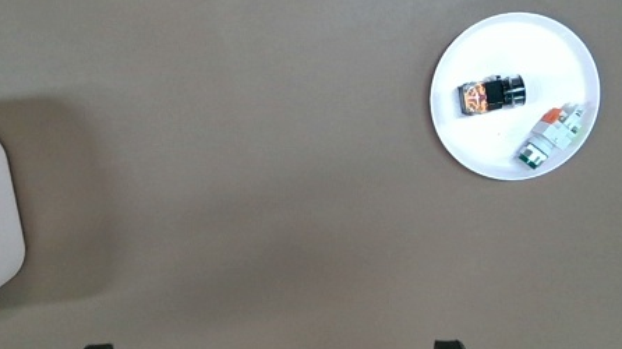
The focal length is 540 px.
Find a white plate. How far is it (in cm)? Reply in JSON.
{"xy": [534, 48], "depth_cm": 60.0}
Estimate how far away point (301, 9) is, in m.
0.614
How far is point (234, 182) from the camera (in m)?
0.645
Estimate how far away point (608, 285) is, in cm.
63.5
